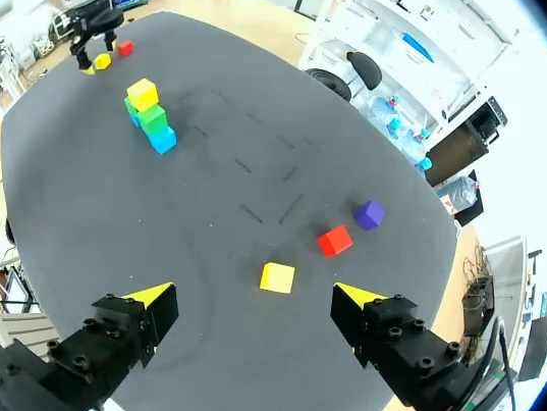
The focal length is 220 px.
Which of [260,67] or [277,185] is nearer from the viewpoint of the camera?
[277,185]

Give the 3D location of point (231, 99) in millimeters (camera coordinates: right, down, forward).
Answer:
(-72, -189, 345)

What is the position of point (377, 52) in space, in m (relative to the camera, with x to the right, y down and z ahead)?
(0.706, -1.017, 1.041)

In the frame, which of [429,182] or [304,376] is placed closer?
[304,376]

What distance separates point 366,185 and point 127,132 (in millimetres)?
410

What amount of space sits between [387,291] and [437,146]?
60.26 inches

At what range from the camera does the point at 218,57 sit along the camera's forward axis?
15.23 inches

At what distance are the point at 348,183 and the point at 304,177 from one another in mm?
81

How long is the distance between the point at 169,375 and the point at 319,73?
1391 mm

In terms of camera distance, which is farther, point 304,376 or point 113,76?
point 113,76

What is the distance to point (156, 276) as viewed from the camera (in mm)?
222

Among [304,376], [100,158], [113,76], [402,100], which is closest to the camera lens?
[304,376]

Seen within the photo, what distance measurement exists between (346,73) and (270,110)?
1253 mm

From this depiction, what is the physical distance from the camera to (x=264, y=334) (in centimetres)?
23.1

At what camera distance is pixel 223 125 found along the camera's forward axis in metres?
0.32

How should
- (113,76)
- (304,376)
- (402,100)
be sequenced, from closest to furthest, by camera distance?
(304,376) → (113,76) → (402,100)

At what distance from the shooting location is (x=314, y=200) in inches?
12.27

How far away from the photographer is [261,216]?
0.28 m

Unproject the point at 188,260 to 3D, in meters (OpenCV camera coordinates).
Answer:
(-0.101, 0.066, 0.240)

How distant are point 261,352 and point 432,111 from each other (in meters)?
1.52

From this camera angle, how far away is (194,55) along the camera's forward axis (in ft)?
1.23

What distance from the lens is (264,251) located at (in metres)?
0.27

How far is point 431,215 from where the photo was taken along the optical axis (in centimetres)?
37.9
